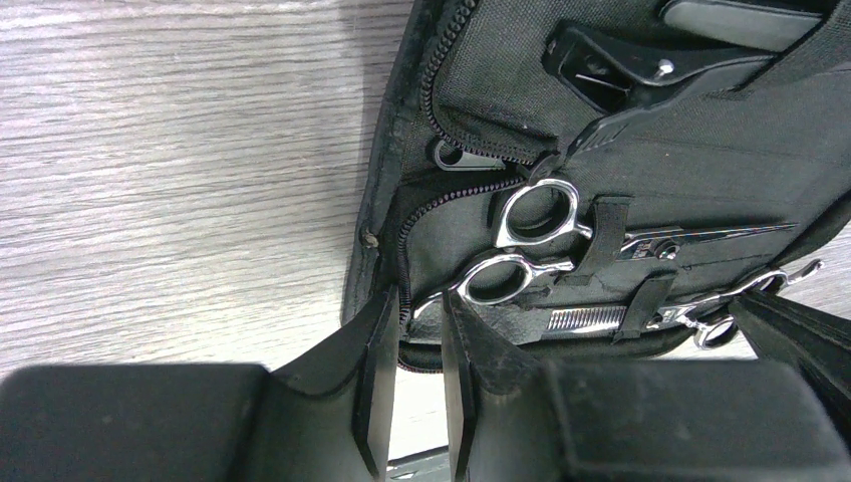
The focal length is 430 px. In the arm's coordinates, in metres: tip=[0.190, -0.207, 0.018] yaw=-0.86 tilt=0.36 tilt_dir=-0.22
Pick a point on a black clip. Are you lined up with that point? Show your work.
Black clip: pixel (630, 79)
Spot straight below the gripper: (416, 295)
Error right in the picture ≈ 0.056 m
Error up in the picture ≈ 0.071 m
Picture right, in the arm's axes = (cos(yaw), sin(yaw)) = (cos(-0.86), sin(-0.86)) = (0.652, -0.758)
Picture up, in the arm's axes = (-sin(yaw), cos(yaw)) = (0.758, 0.652)
Move = error right · picture right + error up · picture up = 0.056 · (0.652, -0.758) + 0.071 · (0.758, 0.652) = (0.090, 0.004) m
Goal = tip + move = (0.190, -0.207) + (0.090, 0.004) = (0.280, -0.203) m
Length of the move = √(0.090² + 0.004²) = 0.090 m
Lined up (within 0.02 m)? 0.090 ≥ 0.02, so no
